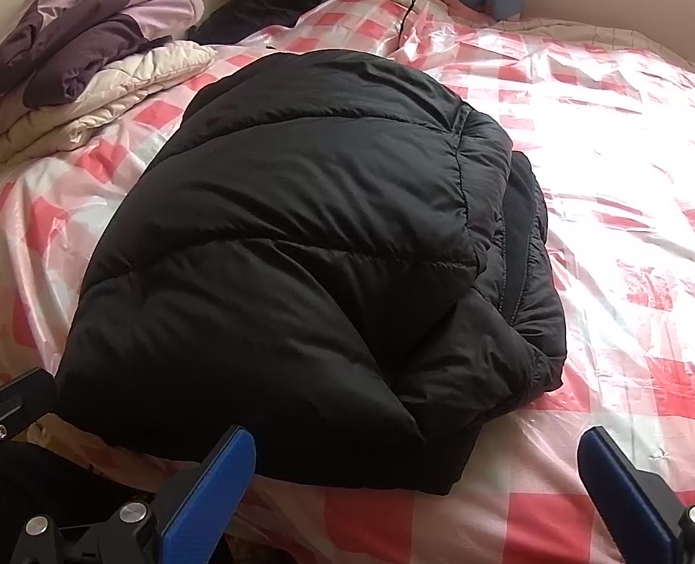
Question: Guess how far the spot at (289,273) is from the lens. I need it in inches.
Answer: That's 5.9 in.

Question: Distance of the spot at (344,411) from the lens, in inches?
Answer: Somewhere near 5.5 in.

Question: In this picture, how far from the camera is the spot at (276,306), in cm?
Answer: Close to 14.5 cm.

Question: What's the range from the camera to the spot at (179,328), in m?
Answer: That's 0.142 m.

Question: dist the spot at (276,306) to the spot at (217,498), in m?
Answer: Straight line: 0.075 m.

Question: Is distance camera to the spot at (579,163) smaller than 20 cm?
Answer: No.

